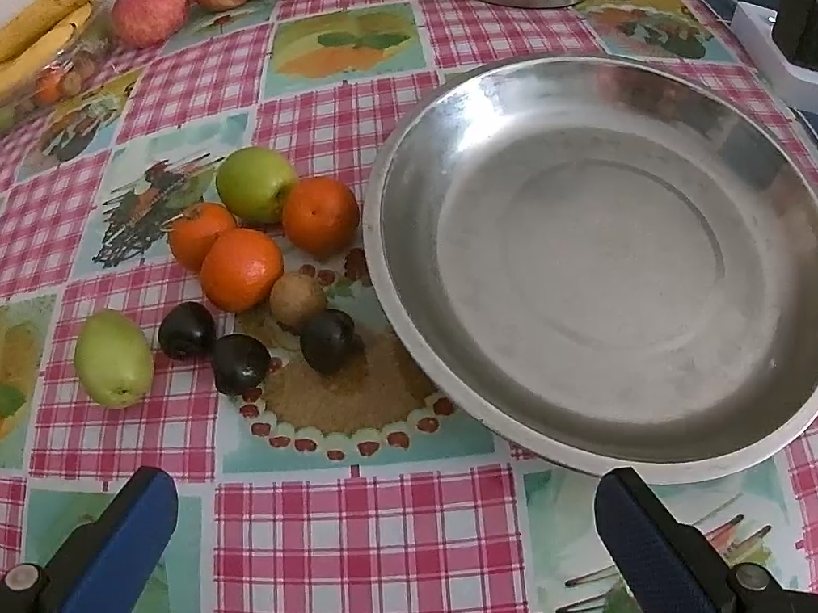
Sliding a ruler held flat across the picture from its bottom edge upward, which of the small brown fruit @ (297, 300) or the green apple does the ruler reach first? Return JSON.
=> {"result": "the small brown fruit"}
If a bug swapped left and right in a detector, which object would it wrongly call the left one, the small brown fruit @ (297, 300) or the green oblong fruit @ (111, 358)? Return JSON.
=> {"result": "the small brown fruit"}
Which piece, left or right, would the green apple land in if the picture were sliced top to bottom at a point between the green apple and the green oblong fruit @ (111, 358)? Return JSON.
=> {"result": "right"}
